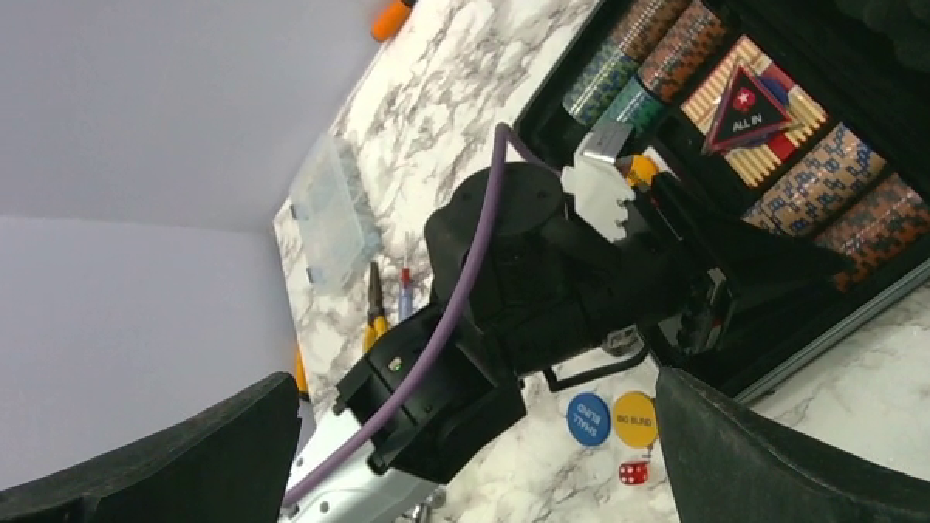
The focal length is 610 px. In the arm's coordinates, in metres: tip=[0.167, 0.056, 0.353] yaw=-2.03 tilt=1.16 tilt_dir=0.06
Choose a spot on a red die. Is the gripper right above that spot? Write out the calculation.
Red die: pixel (635, 472)
Going straight down, the gripper lands at: (902, 352)
Error right in the picture ≈ -0.197 m
Error up in the picture ≈ -0.101 m
Picture right, in the arm's axes = (cos(yaw), sin(yaw)) = (cos(-2.03), sin(-2.03)) = (-0.443, -0.896)
Picture up, in the arm's axes = (-sin(yaw), cos(yaw)) = (0.896, -0.443)
Move = error right × picture right + error up × picture up = -0.197 × (-0.443, -0.896) + (-0.101) × (0.896, -0.443) = (-0.003, 0.221) m
Goal = tip + move = (0.167, 0.056) + (-0.003, 0.221) = (0.164, 0.277) m
Length of the move = √((-0.003)² + 0.221²) = 0.221 m
Lined up (within 0.02 m)? 0.221 ≥ 0.02, so no
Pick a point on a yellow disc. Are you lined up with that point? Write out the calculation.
Yellow disc: pixel (635, 412)
Going straight down, the gripper lands at: (902, 352)
Error right in the picture ≈ -0.202 m
Error up in the picture ≈ -0.052 m
Picture right, in the arm's axes = (cos(yaw), sin(yaw)) = (cos(-2.03), sin(-2.03)) = (-0.443, -0.896)
Picture up, in the arm's axes = (-sin(yaw), cos(yaw)) = (0.896, -0.443)
Move = error right × picture right + error up × picture up = -0.202 × (-0.443, -0.896) + (-0.052) × (0.896, -0.443) = (0.043, 0.204) m
Goal = tip + move = (0.167, 0.056) + (0.043, 0.204) = (0.210, 0.260) m
Length of the move = √(0.043² + 0.204²) = 0.208 m
Lined up (within 0.02 m)? 0.208 ≥ 0.02, so no
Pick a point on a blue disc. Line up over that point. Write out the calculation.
Blue disc: pixel (590, 423)
Going straight down, the gripper lands at: (902, 352)
Error right in the picture ≈ -0.252 m
Error up in the picture ≈ -0.066 m
Picture right, in the arm's axes = (cos(yaw), sin(yaw)) = (cos(-2.03), sin(-2.03)) = (-0.443, -0.896)
Picture up, in the arm's axes = (-sin(yaw), cos(yaw)) = (0.896, -0.443)
Move = error right × picture right + error up × picture up = -0.252 × (-0.443, -0.896) + (-0.066) × (0.896, -0.443) = (0.052, 0.255) m
Goal = tip + move = (0.167, 0.056) + (0.052, 0.255) = (0.219, 0.311) m
Length of the move = √(0.052² + 0.255²) = 0.260 m
Already lined up (within 0.02 m)? 0.260 ≥ 0.02, so no
